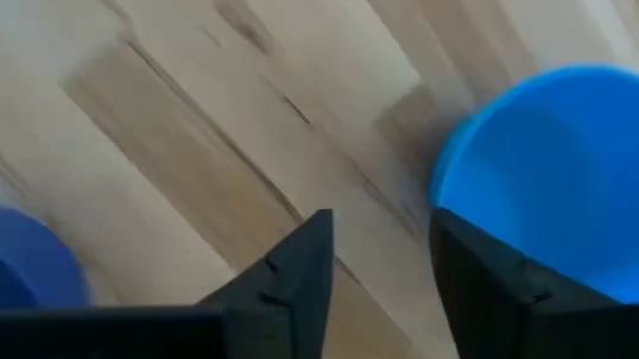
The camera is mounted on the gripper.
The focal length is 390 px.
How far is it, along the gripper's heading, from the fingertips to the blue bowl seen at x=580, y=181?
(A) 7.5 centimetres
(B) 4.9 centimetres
A
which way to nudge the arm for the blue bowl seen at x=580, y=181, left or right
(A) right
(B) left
A
